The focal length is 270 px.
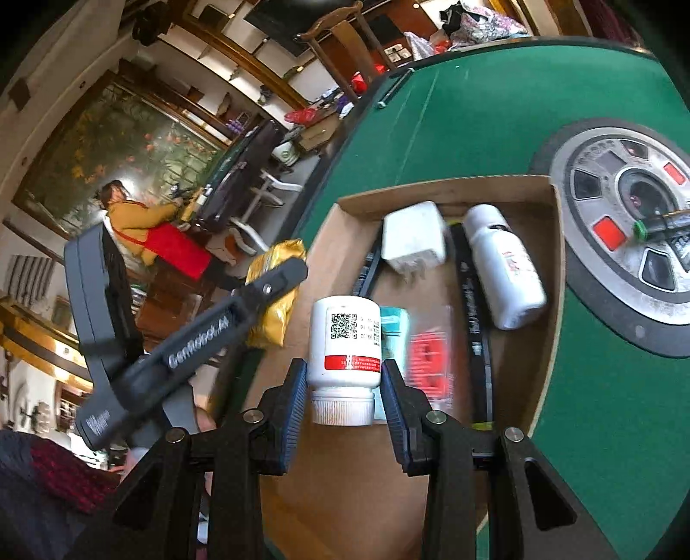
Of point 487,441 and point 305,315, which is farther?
point 305,315

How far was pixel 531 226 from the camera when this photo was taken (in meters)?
0.14

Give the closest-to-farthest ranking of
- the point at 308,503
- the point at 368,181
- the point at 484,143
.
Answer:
the point at 308,503 → the point at 484,143 → the point at 368,181

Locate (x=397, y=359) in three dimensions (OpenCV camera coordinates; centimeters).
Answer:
(3.5, 3.9, 15.9)

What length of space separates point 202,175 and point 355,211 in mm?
3048

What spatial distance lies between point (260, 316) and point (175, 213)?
172.5 cm

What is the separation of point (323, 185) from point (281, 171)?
2.75 m

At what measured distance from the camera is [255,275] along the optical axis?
7.47 inches

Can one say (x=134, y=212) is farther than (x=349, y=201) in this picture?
Yes

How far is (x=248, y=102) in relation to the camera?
2.25 m

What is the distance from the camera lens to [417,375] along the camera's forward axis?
0.502ft

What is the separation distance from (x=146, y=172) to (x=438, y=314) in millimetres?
3189

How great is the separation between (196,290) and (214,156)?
191.3 cm

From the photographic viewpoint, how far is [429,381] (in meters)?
0.15

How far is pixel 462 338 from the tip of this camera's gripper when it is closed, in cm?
8.1

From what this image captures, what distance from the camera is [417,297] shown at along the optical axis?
0.624ft

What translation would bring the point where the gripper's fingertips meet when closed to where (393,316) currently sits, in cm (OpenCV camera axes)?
(3.3, -2.4, 4.2)

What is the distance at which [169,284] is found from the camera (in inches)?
88.13

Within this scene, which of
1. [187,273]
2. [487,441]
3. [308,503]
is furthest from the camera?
[187,273]

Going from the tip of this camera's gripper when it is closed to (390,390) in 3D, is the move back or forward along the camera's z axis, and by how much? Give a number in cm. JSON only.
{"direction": "back", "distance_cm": 3.6}

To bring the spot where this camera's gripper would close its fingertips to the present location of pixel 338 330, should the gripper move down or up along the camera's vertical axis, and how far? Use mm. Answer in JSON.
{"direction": "up", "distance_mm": 22}

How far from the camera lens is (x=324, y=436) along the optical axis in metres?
0.19

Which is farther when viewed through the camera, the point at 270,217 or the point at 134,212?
the point at 270,217

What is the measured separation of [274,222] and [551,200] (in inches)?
93.55

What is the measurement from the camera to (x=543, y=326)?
0.12m

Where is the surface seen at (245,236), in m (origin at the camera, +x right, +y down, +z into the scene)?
(-0.889, -0.559, 2.304)

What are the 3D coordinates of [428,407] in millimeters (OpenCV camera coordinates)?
(30, 38, 81)
